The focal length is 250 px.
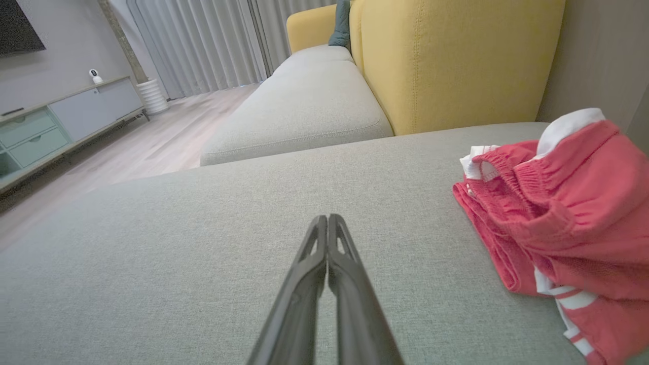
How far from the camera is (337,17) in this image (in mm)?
2112

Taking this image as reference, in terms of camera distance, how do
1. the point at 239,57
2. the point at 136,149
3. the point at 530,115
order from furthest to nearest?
the point at 239,57 → the point at 136,149 → the point at 530,115

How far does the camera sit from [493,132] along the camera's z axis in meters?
0.427

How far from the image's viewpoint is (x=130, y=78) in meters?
2.578

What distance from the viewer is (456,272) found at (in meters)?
0.218

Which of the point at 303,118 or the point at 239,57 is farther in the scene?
the point at 239,57

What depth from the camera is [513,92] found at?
1.689ft

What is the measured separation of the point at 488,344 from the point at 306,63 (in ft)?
5.791

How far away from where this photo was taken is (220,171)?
479 mm

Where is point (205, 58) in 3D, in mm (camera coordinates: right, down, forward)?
(-1659, -2006, 3417)

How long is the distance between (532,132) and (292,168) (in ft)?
1.330

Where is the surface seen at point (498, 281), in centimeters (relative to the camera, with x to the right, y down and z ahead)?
(14.6, 6.6, 20.6)

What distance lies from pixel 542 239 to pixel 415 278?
0.098m

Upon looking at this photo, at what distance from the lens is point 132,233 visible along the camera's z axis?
1.155ft

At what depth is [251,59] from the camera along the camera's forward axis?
337.8 cm

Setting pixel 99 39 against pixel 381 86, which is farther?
pixel 99 39

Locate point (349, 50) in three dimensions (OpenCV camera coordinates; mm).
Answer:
(209, -1299, 2110)

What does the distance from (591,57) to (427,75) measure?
11.26 inches

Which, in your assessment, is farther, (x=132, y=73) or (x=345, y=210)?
(x=132, y=73)

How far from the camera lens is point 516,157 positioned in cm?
21.8

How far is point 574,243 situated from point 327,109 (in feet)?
2.159

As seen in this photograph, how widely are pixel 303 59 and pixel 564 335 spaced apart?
1.978 meters

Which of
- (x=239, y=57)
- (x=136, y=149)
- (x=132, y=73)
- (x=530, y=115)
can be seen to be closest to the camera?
(x=530, y=115)
